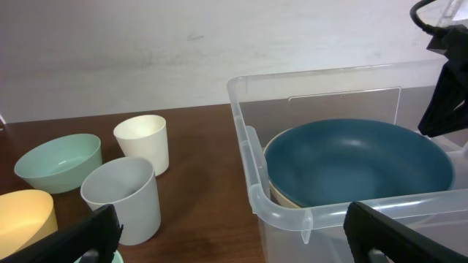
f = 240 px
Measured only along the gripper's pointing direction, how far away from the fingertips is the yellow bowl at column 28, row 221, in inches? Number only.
6.0

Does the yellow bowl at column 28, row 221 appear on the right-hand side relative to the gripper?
No.

